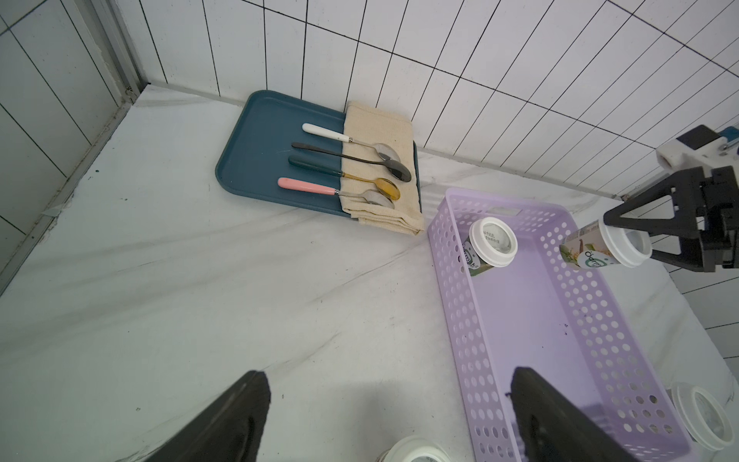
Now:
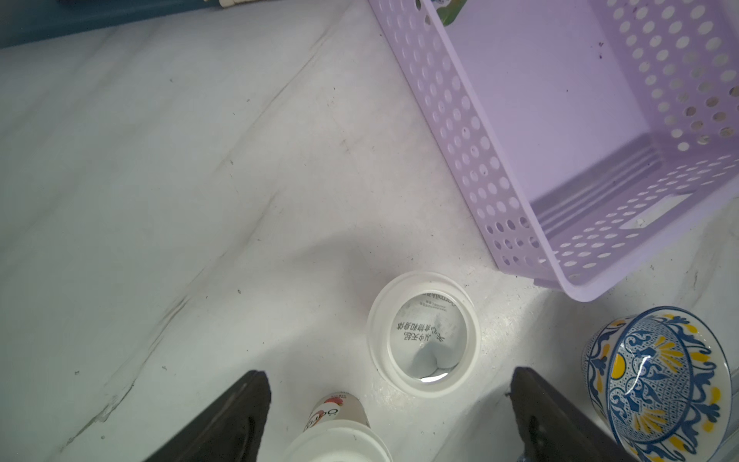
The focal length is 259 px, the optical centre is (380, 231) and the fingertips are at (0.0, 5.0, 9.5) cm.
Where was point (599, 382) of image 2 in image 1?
out of view
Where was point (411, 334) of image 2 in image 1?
out of view
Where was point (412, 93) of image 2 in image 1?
[442, 304]
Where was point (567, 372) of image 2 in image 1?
out of view
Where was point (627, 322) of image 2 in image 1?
out of view
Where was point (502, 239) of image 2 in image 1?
[486, 443]
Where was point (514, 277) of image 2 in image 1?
out of view
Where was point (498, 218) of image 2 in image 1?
[486, 423]
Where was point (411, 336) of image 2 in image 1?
out of view
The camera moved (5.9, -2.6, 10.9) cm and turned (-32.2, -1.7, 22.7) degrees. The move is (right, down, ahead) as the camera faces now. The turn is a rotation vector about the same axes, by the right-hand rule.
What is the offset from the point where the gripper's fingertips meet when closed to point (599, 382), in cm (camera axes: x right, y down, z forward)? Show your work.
Same point in image 1: out of view, so can't triangulate
Depth by eye ~ 20.5 cm
Right of the camera ~ 17.4 cm
Down from the camera ~ 11.2 cm
From the fingertips = (right, down, depth) - fingertips = (17.4, 11.2, 20.5) - (0.0, 5.0, 9.5) = (17.4, 6.2, 11.0) cm
Between the fingers? no
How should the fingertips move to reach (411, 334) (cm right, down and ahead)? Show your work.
Same point in image 1: out of view, so can't triangulate
Depth by eye ~ 15.5 cm
Right of the camera ~ 1.9 cm
Down from the camera ~ 5.7 cm
From the fingertips = (right, down, depth) - fingertips = (1.9, 5.7, 15.5) - (0.0, 5.0, 9.5) = (1.9, 0.7, 6.0) cm
Between the fingers? no
